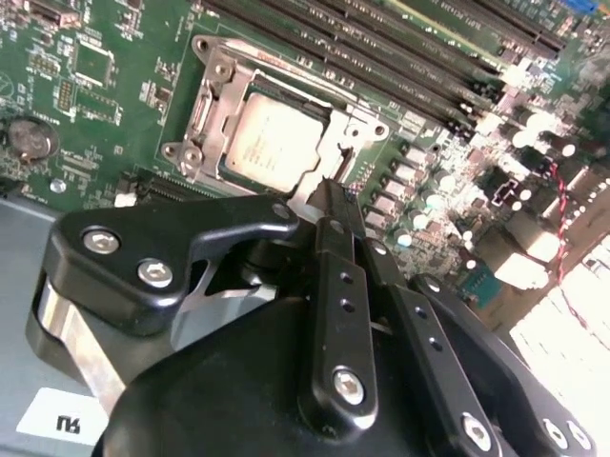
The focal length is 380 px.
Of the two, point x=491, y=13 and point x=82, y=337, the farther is point x=491, y=13.
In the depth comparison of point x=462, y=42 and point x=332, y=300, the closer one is point x=332, y=300.
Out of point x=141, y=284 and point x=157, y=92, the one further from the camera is point x=157, y=92.
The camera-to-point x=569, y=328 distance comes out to 184mm.
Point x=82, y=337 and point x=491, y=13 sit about 189mm from each other.
